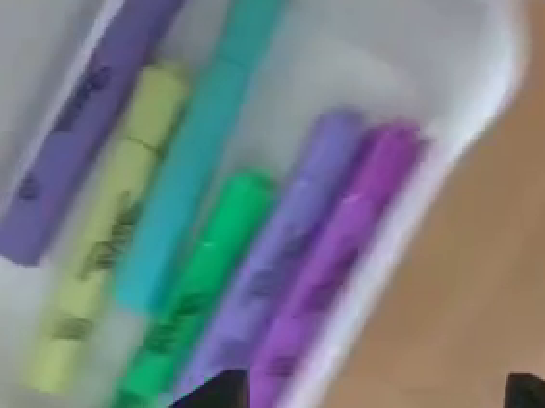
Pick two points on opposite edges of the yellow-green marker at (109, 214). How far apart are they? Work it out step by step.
Actual size ≈ 11.8 cm
Opposite edges: (41, 389), (168, 66)
Size in the image = √((168 - 41)² + (389 - 66)²) = 347 px
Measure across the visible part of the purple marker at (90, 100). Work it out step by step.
Actual size ≈ 1.5 cm
Opposite edges: (74, 91), (118, 115)
Size in the image = √((118 - 74)² + (115 - 91)²) = 50 px
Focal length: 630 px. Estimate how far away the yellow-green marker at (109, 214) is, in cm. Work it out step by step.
Depth = focal length · actual size / size in the image = 630 · 11.8 / 347 = 21.4 cm
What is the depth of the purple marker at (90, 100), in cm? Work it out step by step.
Depth = focal length · actual size / size in the image = 630 · 1.5 / 50 = 18.9 cm
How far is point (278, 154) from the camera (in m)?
0.215
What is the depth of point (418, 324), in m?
0.231
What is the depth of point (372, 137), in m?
0.206
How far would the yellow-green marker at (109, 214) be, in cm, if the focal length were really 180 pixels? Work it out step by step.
Depth = focal length · actual size / size in the image = 180 · 11.8 / 347 = 6.1 cm
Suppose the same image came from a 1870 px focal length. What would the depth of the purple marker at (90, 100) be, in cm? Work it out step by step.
Depth = focal length · actual size / size in the image = 1870 · 1.5 / 50 = 56.1 cm
